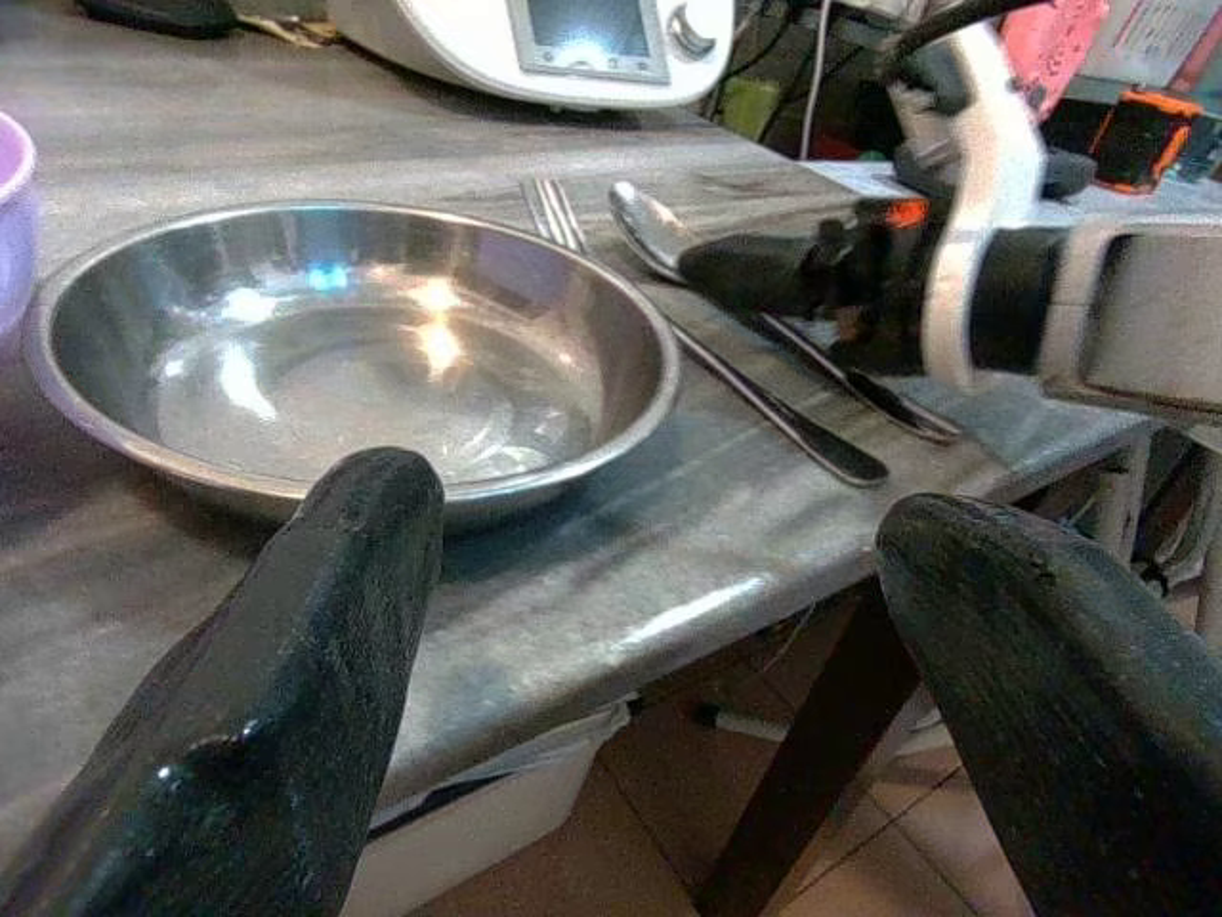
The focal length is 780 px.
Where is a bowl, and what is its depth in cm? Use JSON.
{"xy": [235, 348], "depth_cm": 21.9}
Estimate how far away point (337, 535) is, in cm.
7.5
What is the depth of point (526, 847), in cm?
84.4
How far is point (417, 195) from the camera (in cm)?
37.1
